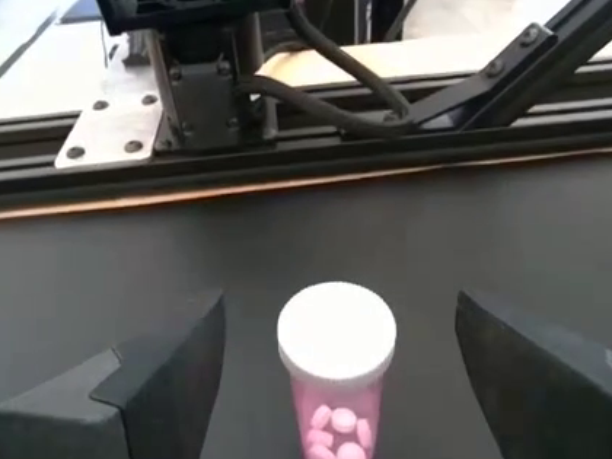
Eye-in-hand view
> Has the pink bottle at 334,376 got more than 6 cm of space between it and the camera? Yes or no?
yes
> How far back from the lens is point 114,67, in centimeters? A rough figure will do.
~33 cm
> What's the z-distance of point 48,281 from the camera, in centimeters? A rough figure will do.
~21 cm
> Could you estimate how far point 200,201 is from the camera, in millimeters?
~247 mm
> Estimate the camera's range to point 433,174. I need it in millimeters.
~256 mm
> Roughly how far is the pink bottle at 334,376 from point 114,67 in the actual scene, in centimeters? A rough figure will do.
~31 cm
